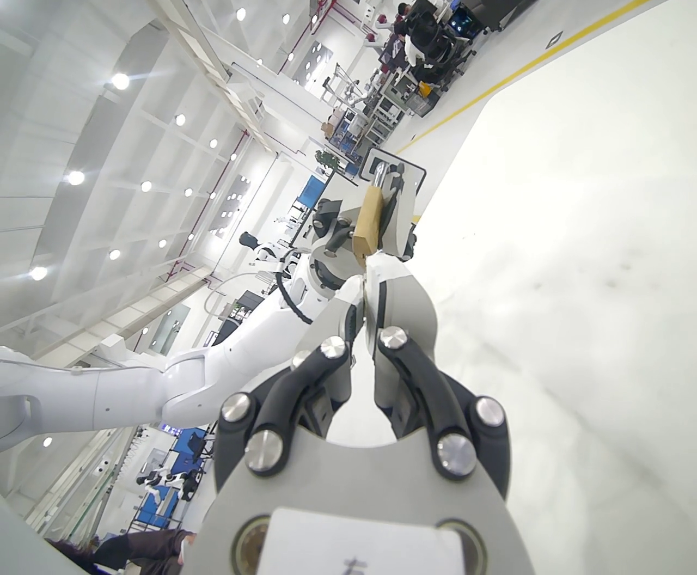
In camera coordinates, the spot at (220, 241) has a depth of 6652 millimeters.
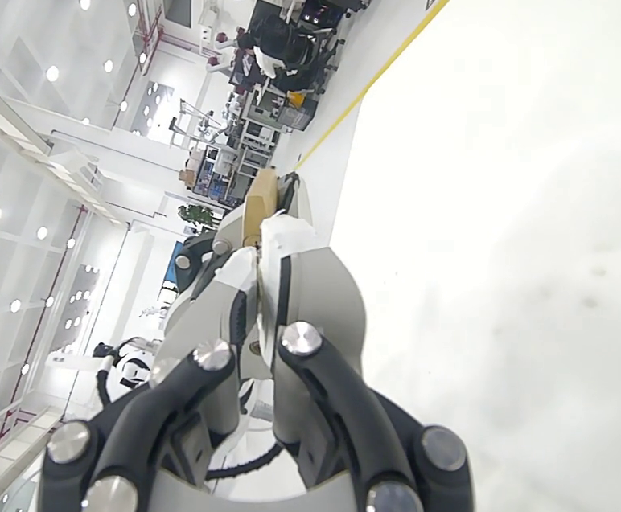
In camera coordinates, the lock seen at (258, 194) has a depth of 163 millimeters.
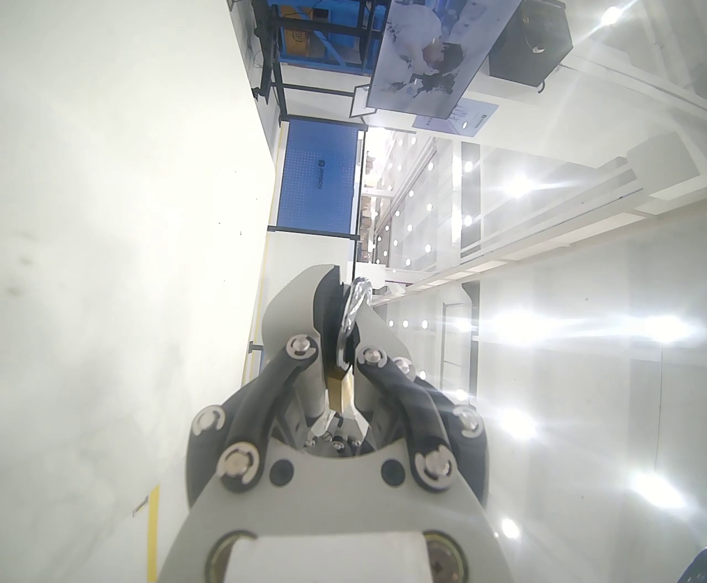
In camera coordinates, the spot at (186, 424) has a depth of 365 millimeters.
